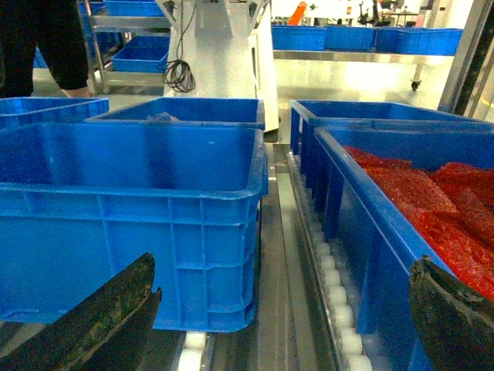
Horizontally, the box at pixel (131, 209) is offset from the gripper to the left.
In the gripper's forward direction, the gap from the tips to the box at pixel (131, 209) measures 15.5 cm.
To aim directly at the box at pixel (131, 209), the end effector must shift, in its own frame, down.
